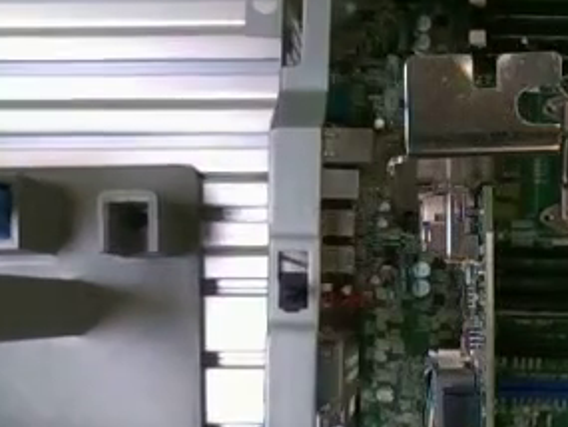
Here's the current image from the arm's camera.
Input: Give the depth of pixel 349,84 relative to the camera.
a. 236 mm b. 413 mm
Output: b. 413 mm
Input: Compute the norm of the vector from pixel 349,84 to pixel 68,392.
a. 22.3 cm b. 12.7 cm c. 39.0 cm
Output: a. 22.3 cm
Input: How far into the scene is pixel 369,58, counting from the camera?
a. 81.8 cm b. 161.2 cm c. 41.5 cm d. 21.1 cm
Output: c. 41.5 cm
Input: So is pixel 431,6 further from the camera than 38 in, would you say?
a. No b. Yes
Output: a. No
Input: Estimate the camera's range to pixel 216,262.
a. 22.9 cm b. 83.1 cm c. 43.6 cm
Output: c. 43.6 cm
